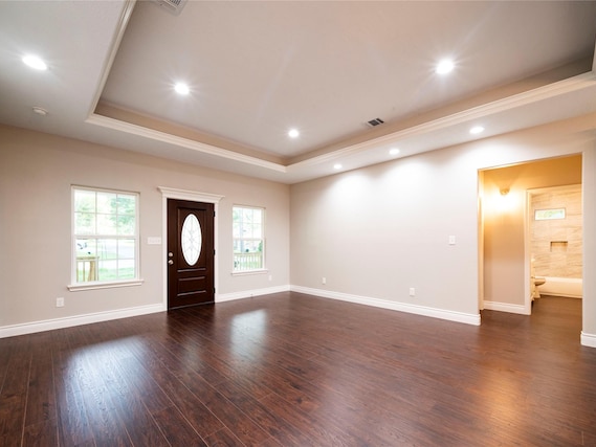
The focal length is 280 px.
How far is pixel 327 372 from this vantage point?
271 cm

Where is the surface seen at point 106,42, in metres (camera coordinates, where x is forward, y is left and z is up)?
(2.18, 1.49, 1.42)

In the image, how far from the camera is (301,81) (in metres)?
3.20

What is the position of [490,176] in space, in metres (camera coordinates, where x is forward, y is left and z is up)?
(5.27, -3.70, 0.90)

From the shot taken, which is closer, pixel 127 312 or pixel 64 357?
pixel 64 357

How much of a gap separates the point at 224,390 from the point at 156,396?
551 mm

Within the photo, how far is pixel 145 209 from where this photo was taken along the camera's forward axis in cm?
496

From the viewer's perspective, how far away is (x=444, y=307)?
446 centimetres

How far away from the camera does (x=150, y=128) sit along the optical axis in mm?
4196

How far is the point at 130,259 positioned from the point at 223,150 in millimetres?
2500

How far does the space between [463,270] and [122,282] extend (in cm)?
552

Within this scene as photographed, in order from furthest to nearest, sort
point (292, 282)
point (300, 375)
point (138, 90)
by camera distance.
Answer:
point (292, 282) → point (138, 90) → point (300, 375)

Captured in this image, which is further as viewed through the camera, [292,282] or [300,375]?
[292,282]

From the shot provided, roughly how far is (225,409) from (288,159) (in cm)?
502

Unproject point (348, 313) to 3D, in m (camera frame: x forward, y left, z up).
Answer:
(4.87, -0.89, -1.59)

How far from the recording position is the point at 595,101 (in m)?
2.97

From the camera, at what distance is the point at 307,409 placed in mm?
2109

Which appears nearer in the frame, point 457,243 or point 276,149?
point 457,243

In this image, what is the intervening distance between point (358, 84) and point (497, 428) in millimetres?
3405

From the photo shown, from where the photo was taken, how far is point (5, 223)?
3.74 meters

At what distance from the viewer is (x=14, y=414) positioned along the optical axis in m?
2.09

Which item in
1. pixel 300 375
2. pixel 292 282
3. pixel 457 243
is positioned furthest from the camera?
pixel 292 282

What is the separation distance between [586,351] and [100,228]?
22.4ft
